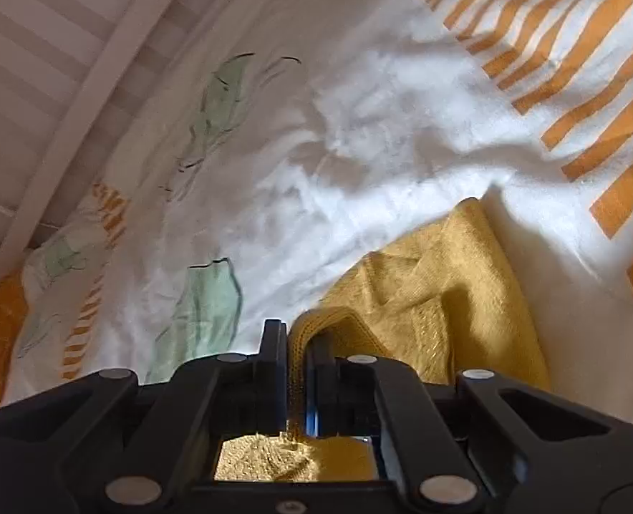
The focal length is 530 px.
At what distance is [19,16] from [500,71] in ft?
3.54

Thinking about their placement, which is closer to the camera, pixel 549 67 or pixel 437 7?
pixel 549 67

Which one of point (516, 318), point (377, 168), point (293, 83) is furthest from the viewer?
point (293, 83)

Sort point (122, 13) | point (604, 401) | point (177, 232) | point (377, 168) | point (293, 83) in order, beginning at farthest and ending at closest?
point (122, 13) > point (177, 232) > point (293, 83) > point (377, 168) > point (604, 401)

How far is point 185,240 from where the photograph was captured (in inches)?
25.20

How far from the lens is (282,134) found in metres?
0.52

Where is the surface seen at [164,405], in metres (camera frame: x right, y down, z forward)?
(-0.024, 0.024, 0.079)

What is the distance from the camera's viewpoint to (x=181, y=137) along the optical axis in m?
0.96

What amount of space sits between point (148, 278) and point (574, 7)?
2.044 ft

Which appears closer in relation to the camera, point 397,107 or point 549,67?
point 549,67

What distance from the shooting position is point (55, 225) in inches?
50.21

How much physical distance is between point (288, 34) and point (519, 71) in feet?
1.58

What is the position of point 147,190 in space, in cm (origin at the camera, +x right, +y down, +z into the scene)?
(-33.8, -13.1, 102.5)

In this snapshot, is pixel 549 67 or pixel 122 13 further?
pixel 122 13

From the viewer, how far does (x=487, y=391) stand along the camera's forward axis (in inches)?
3.37

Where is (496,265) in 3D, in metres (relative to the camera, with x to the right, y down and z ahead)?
(0.074, 0.004, 0.212)

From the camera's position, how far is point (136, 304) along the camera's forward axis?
70.8 cm

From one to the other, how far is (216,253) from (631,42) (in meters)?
0.43

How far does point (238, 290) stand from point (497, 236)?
0.809 ft

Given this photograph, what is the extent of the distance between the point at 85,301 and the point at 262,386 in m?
0.95

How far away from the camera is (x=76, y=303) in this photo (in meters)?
0.98

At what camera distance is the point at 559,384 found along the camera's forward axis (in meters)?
0.17

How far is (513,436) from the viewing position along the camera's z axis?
0.07m
